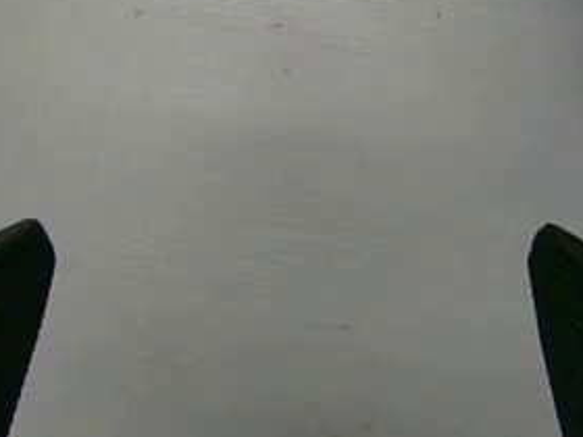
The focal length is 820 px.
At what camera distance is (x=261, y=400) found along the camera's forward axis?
0.412m

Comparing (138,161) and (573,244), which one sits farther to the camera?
(138,161)

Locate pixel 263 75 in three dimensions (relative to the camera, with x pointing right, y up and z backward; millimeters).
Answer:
(-13, 68, -385)

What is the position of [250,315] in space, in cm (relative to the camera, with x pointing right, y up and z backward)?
(-1.9, -4.6, -40.5)

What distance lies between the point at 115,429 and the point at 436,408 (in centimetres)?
15.9

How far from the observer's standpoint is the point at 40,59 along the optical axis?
1.261 ft

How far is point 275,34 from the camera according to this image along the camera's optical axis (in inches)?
15.02

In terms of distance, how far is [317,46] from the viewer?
38.2 cm

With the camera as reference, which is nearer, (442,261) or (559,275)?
(559,275)

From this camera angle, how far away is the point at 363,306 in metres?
0.404

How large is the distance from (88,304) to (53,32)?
132 mm

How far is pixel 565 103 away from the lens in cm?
38.6

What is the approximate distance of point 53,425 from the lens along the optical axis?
41.5cm

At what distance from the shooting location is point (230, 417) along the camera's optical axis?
414mm

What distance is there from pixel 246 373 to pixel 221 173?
0.326 ft

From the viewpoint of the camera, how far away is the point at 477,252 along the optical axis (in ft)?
1.308

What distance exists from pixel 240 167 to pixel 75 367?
0.418ft

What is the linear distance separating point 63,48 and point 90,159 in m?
0.054

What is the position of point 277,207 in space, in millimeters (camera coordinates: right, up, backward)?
(-6, 6, -395)

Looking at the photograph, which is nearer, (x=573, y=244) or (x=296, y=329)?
(x=573, y=244)

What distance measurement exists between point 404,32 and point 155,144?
13.1 cm
